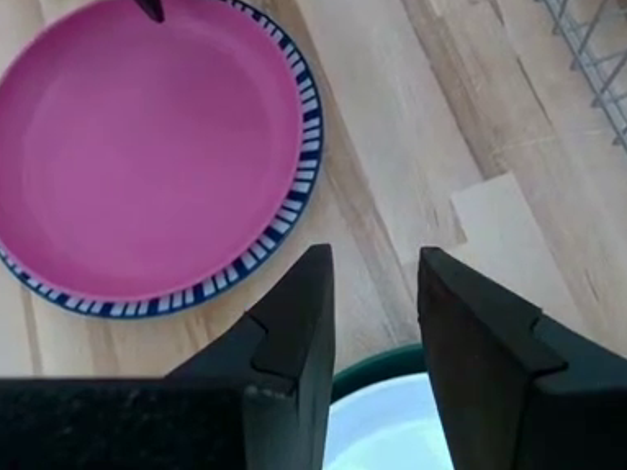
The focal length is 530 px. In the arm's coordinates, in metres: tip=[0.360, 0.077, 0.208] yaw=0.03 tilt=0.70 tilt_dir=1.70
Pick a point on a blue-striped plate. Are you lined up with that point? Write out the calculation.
Blue-striped plate: pixel (292, 195)
Going straight down, the gripper lands at: (381, 333)
Offset right in the image ~ -0.049 m
Offset up in the image ~ 0.074 m
Image right, in the arm's axes = (cos(yaw), sin(yaw)) = (cos(0.03), sin(0.03)) = (1.000, 0.030)
Image up, in the arm's axes = (-sin(yaw), cos(yaw)) = (-0.030, 1.000)
Move = offset right * image right + offset up * image up = -0.049 * (1.000, 0.030) + 0.074 * (-0.030, 1.000) = (-0.051, 0.073) m
Target = tip + move = (0.360, 0.077) + (-0.051, 0.073) = (0.309, 0.150) m
Distance to move = sqrt((-0.051)**2 + 0.073**2) = 0.089 m
Lined up (within 0.02 m)? 0.089 >= 0.02, so no
